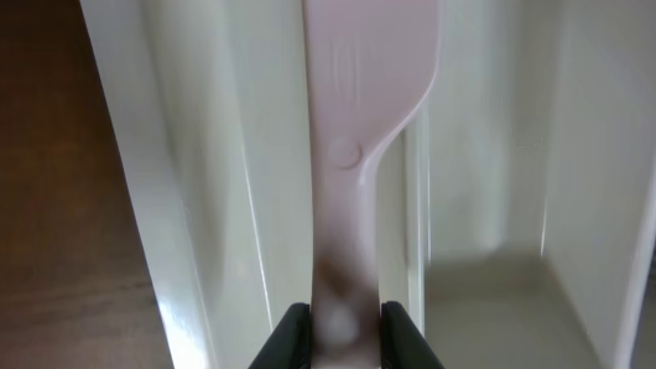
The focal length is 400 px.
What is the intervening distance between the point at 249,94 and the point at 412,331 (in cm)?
12.6

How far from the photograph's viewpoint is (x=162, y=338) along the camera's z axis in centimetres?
21.3

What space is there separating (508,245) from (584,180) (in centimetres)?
4.9

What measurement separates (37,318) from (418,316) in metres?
0.193

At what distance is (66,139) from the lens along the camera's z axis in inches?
7.14

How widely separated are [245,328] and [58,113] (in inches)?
5.17

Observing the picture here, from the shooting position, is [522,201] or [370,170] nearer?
[370,170]

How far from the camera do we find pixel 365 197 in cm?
8.2

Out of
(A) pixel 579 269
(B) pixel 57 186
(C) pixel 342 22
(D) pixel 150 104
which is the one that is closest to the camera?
(C) pixel 342 22

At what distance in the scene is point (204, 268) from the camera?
15.1cm

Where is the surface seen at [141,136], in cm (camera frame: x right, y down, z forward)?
(-5.8, -1.5, 12.9)

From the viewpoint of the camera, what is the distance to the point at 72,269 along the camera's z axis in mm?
202

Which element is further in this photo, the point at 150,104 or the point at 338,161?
the point at 150,104

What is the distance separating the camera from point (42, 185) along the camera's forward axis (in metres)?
0.188

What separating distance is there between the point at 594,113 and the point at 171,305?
0.565ft

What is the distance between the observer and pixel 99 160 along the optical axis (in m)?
0.184

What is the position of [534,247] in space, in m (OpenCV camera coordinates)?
(0.100, 0.030, 0.188)

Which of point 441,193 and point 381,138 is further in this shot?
point 441,193

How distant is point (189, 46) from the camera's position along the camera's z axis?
0.164 meters

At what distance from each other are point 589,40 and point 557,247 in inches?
3.52

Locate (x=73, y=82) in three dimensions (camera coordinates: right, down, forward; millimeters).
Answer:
(-107, -43, 173)

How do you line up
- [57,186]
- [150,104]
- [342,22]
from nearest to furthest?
1. [342,22]
2. [150,104]
3. [57,186]

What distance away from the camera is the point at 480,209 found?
7.25 inches
